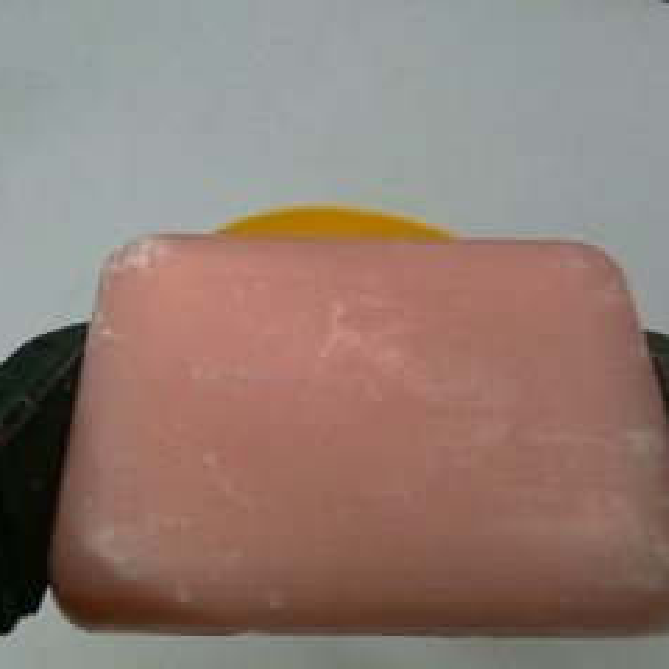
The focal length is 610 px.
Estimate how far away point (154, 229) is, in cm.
29.7
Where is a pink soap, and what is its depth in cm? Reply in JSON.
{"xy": [372, 458], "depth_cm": 6.9}
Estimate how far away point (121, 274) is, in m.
0.081
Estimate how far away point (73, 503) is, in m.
0.067
